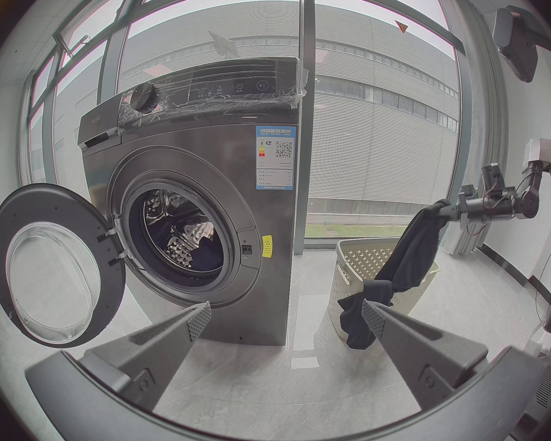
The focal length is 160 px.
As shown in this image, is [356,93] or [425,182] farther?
[425,182]

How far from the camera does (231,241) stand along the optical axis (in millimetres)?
343

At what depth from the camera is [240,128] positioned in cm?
24.5

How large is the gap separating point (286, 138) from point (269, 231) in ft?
0.569

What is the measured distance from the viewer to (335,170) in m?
0.994

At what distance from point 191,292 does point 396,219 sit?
1.466 metres

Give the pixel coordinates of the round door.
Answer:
(47,268)

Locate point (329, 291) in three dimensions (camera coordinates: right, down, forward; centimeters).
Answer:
(27.9, 37.5, 78.6)

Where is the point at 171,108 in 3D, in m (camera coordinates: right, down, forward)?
(-0.182, -0.193, 0.223)

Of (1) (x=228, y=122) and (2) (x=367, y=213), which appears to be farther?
(2) (x=367, y=213)

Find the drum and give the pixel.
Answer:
(179, 236)

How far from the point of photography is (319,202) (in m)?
1.087

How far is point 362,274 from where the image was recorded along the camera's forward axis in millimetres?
670

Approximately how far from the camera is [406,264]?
0.347 metres

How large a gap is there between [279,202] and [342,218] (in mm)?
976

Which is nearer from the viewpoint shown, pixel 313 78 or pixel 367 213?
pixel 313 78

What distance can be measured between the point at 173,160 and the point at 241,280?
30.8 centimetres

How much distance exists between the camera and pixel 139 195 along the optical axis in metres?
0.308

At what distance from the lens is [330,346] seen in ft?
1.687
